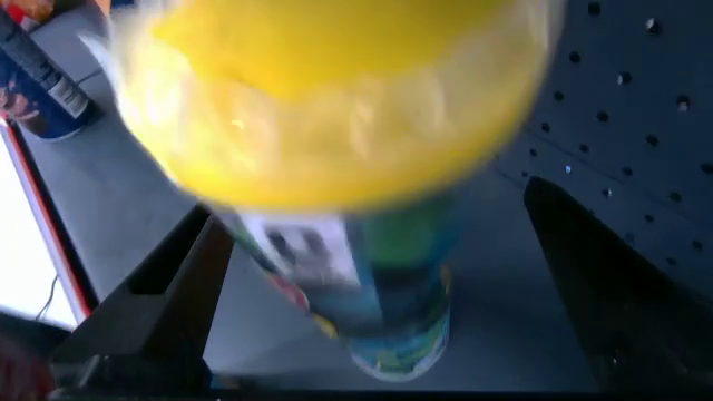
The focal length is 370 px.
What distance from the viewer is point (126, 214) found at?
318 mm

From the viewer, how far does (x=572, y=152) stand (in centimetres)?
23.4

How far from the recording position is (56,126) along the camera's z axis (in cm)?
35.4

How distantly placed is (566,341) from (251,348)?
19.2 cm

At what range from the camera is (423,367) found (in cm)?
20.3

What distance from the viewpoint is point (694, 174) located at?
19.0cm

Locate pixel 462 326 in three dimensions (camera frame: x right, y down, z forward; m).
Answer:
(0.066, 0.077, 0.225)

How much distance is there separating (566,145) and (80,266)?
0.36m

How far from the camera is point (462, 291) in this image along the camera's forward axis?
0.778 feet

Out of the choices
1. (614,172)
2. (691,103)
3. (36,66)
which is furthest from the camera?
(36,66)

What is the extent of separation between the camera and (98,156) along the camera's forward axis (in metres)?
0.36

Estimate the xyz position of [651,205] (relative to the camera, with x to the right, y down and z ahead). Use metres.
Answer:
(0.173, 0.003, 0.213)

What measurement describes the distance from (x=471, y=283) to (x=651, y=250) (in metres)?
0.11

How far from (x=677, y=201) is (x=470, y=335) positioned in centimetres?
13.8

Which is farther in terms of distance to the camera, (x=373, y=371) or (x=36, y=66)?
(x=36, y=66)

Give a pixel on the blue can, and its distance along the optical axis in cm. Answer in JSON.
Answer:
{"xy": [39, 78], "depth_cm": 32.2}

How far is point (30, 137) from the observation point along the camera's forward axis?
390mm

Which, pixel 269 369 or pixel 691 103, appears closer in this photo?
pixel 691 103
